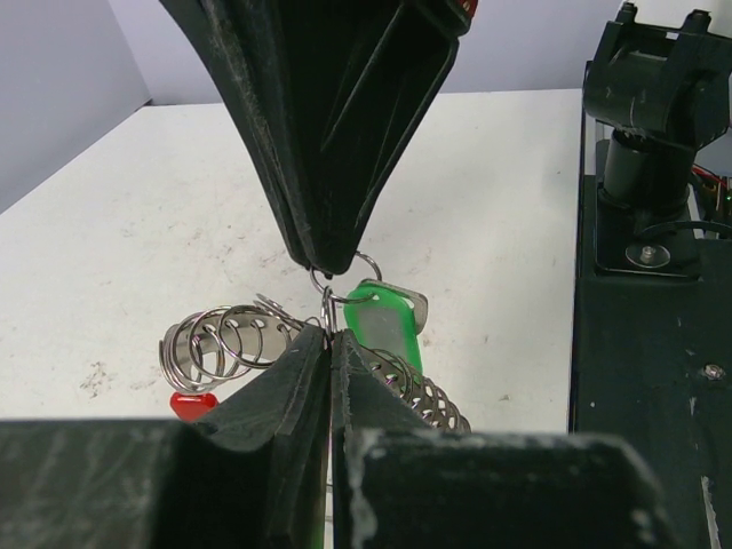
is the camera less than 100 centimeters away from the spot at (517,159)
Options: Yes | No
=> Yes
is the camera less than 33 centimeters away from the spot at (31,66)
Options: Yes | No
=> No
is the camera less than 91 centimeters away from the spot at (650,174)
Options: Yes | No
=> Yes
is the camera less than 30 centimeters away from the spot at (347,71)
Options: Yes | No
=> Yes
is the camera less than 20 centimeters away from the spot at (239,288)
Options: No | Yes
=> No
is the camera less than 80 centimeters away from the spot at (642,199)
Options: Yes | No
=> Yes
